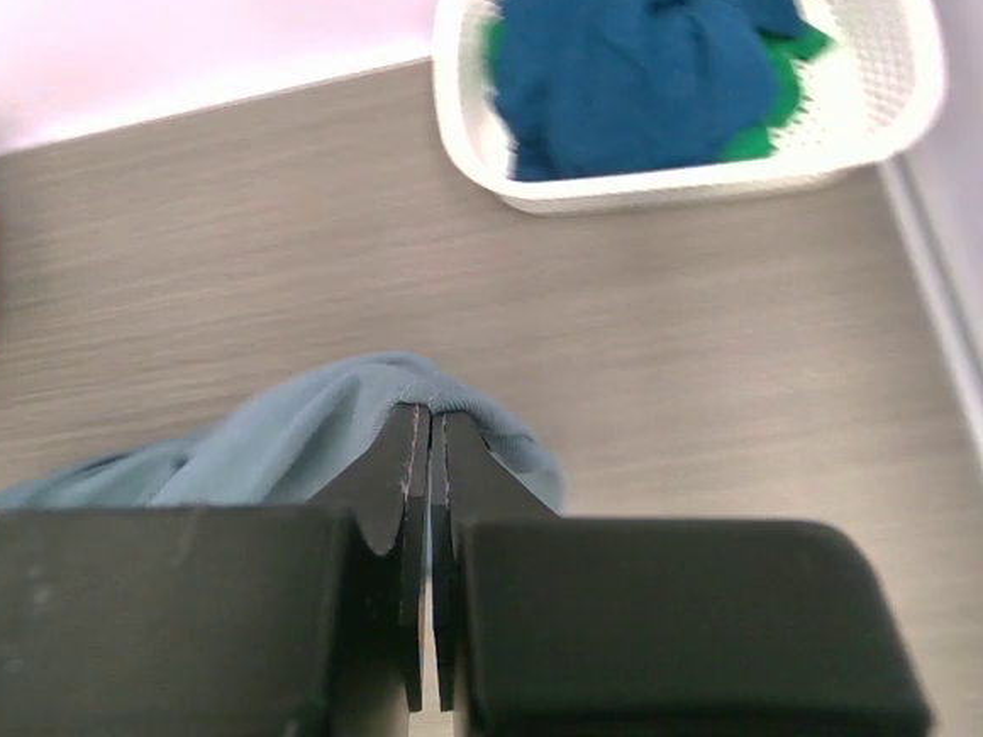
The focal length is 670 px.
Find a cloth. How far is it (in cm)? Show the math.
Position in the image: (631, 72)
Endpoints: (497, 74), (764, 49)
Apparent span = √((764 - 497)² + (74 - 49)²) = 268 px
Actual span ≈ 20.8 cm
Distance = focal length · actual span / apparent span = 670 · 20.8 / 268 = 52.0 cm
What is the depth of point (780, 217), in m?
0.54
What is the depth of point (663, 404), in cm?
51.8
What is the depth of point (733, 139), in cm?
51.5
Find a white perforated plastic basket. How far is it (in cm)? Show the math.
Position in the image: (875, 92)
Endpoints: (435, 77), (939, 44)
Apparent span = √((939 - 435)² + (77 - 44)²) = 505 px
Actual span ≈ 37.0 cm
Distance = focal length · actual span / apparent span = 670 · 37.0 / 505 = 49.1 cm
